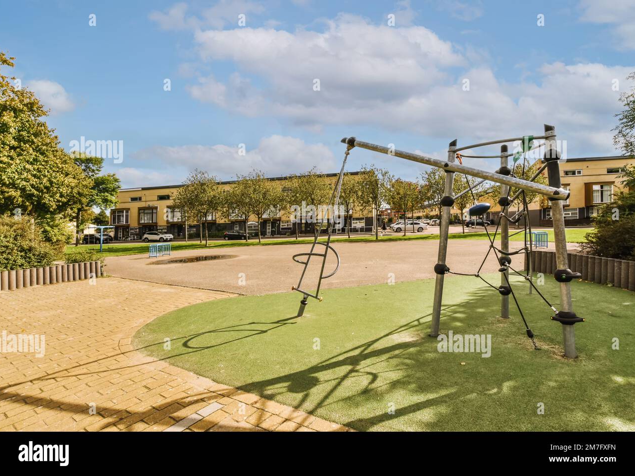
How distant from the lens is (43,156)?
21413 millimetres

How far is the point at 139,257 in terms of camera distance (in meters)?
26.3

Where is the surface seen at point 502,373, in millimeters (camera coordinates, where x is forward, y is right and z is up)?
(4040, 2189, -1607)

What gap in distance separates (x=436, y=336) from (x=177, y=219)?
70534 mm

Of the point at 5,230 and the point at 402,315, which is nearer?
the point at 402,315

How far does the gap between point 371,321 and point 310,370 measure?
2453mm

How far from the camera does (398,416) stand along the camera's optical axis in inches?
126

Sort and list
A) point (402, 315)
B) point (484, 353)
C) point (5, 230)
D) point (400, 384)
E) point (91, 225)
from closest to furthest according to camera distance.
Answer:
point (400, 384), point (484, 353), point (402, 315), point (5, 230), point (91, 225)

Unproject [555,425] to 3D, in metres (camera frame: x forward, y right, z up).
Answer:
(2.98, 2.07, -1.64)

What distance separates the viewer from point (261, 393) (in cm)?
379

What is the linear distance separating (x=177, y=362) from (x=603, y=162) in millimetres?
77435

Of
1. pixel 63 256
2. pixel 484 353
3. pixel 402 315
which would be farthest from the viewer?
pixel 63 256

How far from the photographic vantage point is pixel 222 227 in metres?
71.9

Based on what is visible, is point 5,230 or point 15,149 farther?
point 15,149

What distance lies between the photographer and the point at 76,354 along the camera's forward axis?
17.7 ft

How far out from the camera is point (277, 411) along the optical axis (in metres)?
3.42

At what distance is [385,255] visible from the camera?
21.0 metres

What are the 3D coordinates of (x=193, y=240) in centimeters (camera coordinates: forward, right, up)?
(6211, -2258, -51)

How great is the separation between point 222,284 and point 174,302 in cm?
305

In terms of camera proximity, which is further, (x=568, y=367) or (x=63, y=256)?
(x=63, y=256)

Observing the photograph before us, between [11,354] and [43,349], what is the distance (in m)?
0.41

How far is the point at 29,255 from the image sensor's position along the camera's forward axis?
12658 millimetres

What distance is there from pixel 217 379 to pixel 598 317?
662 centimetres
